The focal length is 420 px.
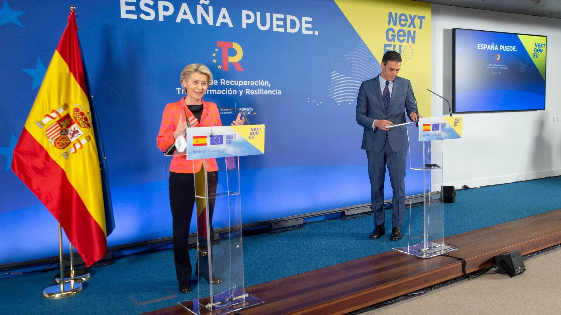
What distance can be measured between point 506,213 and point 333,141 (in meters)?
2.29

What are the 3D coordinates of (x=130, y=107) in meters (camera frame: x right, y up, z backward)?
(-1.44, 0.48, -4.05)

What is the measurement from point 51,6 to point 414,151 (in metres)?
4.55

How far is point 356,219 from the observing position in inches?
206

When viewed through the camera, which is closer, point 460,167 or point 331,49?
point 331,49

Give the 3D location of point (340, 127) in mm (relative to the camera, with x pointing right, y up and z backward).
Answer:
(754, 383, -5340)

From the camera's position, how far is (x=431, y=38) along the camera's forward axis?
20.0 feet

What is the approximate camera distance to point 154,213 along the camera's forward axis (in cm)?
423

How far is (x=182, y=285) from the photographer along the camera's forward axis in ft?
10.1

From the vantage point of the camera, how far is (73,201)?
3211mm

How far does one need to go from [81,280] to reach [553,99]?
800 centimetres

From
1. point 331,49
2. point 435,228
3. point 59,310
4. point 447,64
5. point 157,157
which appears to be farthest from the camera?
point 447,64

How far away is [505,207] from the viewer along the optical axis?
5512 millimetres

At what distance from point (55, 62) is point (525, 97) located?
7050 mm

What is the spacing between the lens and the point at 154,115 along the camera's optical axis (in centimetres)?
418

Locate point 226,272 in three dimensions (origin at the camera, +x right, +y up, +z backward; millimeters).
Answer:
(-319, -682, -2508)

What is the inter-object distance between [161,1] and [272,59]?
4.34 feet

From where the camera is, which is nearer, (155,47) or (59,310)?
(59,310)

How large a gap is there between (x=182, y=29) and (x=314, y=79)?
5.47 ft

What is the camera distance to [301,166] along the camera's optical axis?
200 inches

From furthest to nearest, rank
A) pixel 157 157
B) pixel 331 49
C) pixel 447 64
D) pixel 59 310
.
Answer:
pixel 447 64
pixel 331 49
pixel 157 157
pixel 59 310

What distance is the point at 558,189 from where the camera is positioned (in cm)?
654

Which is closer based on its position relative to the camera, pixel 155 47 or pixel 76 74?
pixel 76 74
